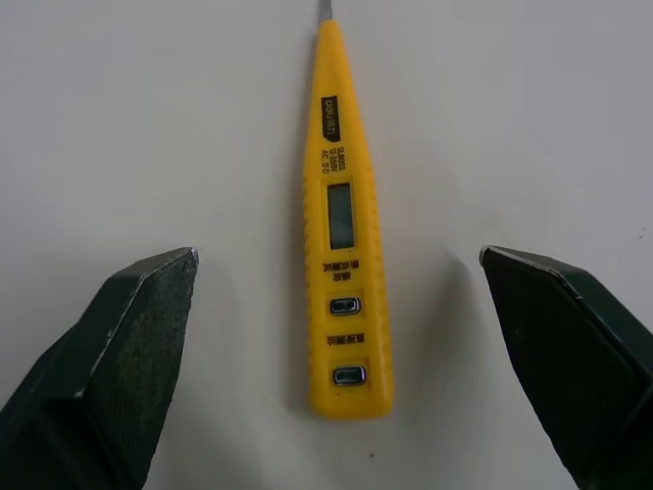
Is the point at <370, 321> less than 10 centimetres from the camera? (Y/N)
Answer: Y
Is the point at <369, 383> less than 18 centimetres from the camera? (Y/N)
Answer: Y
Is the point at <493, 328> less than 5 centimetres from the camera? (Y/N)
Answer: N
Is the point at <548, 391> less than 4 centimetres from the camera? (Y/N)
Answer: N
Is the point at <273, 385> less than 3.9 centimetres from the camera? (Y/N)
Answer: N
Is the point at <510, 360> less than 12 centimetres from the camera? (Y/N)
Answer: Y
